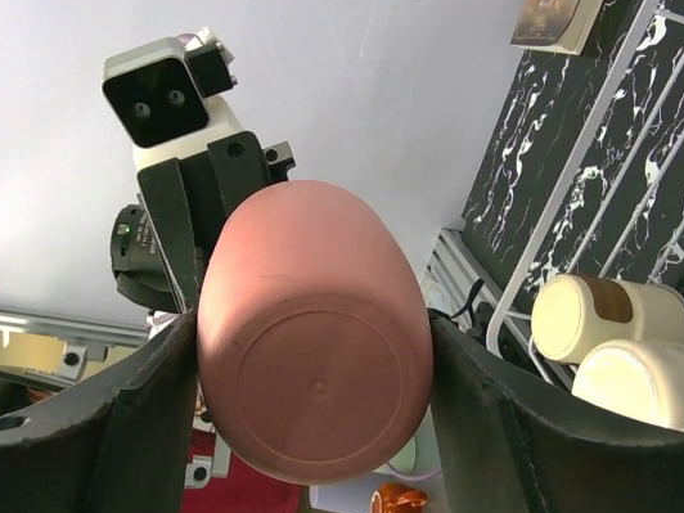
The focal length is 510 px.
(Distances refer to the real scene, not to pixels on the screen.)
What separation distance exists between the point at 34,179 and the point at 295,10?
45.6 centimetres

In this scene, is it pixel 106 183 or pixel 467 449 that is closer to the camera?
pixel 467 449

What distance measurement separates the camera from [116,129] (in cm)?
71.5

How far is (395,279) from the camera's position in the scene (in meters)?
0.117

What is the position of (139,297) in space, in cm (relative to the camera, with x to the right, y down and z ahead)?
(-13.3, 2.7, 32.4)

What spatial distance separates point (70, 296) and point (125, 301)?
90 millimetres

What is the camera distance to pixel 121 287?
1.048 ft

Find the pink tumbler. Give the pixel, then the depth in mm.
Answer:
[315, 331], 107 mm

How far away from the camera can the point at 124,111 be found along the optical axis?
0.240 metres

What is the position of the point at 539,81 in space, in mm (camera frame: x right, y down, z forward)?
(251, -223, 647)

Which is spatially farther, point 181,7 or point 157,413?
point 181,7

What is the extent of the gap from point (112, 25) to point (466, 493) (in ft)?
2.410

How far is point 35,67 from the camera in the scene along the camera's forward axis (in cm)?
66.6

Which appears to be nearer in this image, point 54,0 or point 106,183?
point 54,0

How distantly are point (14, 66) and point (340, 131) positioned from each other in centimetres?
45.7

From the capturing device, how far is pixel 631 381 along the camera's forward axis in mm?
294

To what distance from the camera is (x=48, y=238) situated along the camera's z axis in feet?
2.541

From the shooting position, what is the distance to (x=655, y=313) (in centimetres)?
35.5
